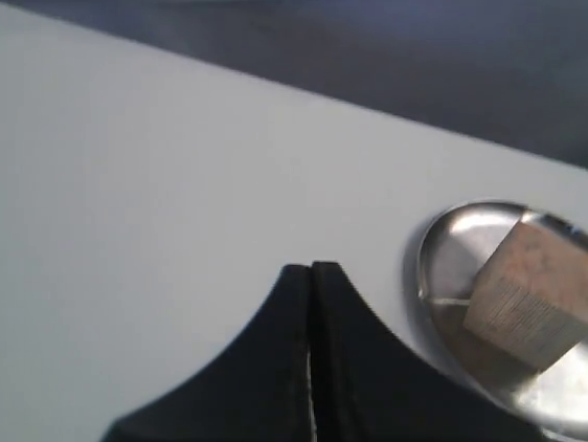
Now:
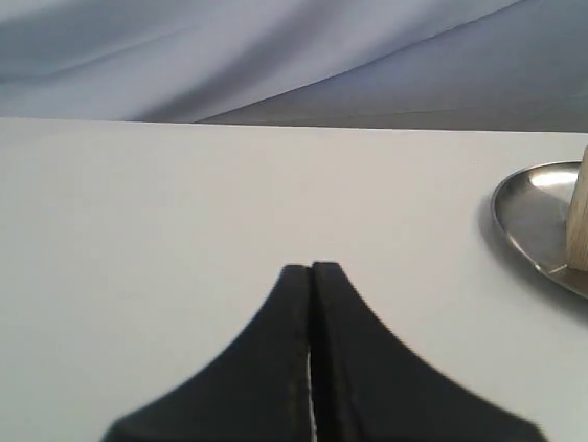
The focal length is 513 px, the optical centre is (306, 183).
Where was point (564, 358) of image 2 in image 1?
hidden
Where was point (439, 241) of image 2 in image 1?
[363, 269]
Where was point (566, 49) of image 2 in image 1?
[561, 35]
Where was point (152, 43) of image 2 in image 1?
out of view
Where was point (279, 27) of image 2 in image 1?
out of view
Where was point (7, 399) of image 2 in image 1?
out of view
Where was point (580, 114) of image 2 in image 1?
[551, 100]
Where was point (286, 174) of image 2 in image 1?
[240, 148]
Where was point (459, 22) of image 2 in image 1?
out of view
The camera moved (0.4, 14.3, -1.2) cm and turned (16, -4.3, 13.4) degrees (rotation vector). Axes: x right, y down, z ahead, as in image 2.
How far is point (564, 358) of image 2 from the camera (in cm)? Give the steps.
Match in image 1: hidden, so can't triangulate
Estimated depth ≈ 34.4 cm
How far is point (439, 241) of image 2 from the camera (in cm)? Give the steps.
Match in image 1: (363, 269)
Lens distortion: small
With the camera's turn undone = (363, 269) rotated by (-16, 4.3, -13.4) degrees = (447, 406)
Disparity in y = 406 − 241 = 165 px
Pixels from centre = 406 − 183 = 223 px
Depth = (focal length × move down − pixels from centre × move ahead) ÷ disparity = (513 × 14.3 − 223 × (-1.2)) ÷ 165 = (7335.9 − (-267.6)) ÷ 165 = 7603.5 ÷ 165 = 46.1 cm
